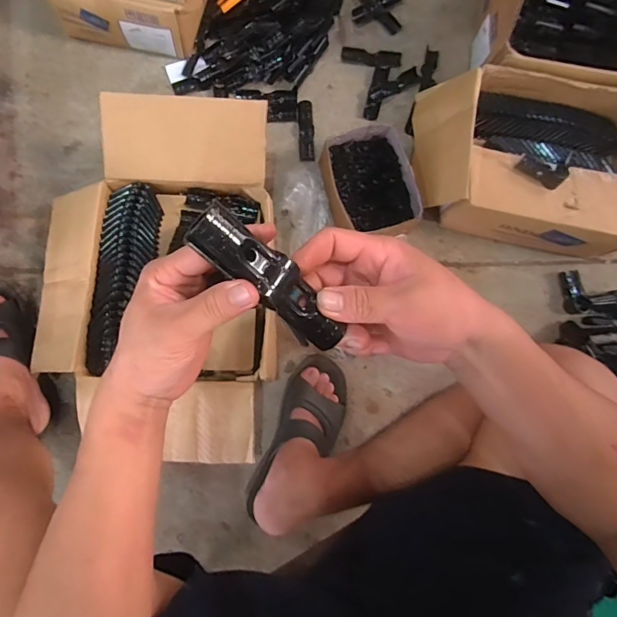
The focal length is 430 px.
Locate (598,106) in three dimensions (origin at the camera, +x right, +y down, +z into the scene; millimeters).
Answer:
(536, -381, 800)

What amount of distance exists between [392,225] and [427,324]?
1.690 feet

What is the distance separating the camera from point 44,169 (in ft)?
2.52

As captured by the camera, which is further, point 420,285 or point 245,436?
point 245,436

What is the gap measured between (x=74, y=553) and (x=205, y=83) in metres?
0.84

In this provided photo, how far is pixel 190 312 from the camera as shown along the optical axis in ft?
0.90

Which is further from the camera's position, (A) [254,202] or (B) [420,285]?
(A) [254,202]

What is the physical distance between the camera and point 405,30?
2.946ft

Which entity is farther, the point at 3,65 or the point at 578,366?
the point at 3,65

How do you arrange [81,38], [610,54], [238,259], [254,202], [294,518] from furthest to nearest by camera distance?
1. [610,54]
2. [81,38]
3. [254,202]
4. [294,518]
5. [238,259]

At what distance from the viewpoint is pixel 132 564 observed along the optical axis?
306 mm

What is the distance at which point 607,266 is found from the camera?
86.0 centimetres

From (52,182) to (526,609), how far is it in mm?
932

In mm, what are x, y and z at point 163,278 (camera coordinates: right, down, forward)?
(-104, -23, 293)

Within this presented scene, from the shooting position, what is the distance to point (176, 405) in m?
0.64

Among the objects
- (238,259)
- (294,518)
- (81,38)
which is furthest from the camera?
(81,38)

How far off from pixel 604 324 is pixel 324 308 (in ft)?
2.53

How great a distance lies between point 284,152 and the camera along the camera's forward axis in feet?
2.72

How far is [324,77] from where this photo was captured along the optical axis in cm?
86.3

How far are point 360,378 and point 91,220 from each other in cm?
53.7

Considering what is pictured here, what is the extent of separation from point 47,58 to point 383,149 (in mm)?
727

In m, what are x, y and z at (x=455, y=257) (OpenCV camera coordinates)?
(0.283, -0.106, 0.851)

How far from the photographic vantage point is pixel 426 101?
2.732 ft
